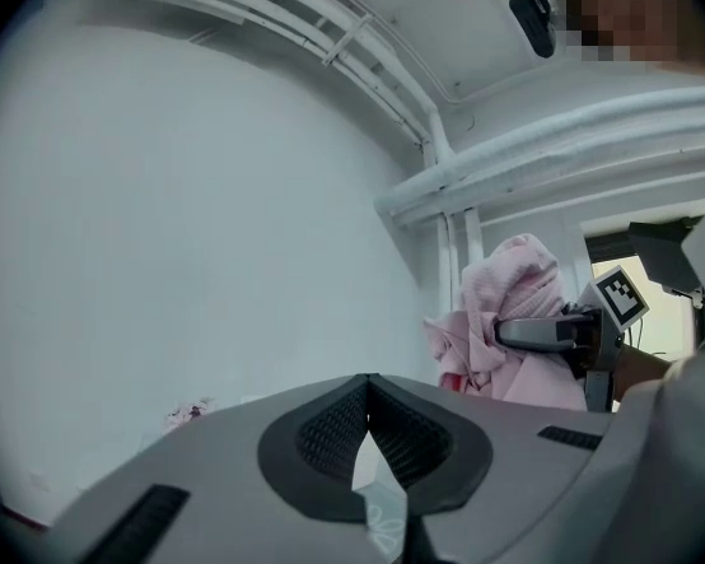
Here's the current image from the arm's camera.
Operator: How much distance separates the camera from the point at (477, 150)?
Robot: 0.682 metres
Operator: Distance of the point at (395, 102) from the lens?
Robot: 1.040 metres
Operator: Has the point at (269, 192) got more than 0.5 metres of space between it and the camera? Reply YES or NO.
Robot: YES
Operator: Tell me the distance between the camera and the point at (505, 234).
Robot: 0.986 metres
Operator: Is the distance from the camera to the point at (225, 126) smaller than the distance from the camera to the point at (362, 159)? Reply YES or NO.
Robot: YES
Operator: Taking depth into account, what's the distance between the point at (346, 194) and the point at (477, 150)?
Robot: 0.728 metres
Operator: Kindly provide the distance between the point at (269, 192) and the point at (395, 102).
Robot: 1.130 metres
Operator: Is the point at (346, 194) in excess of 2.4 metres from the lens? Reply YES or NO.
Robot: NO
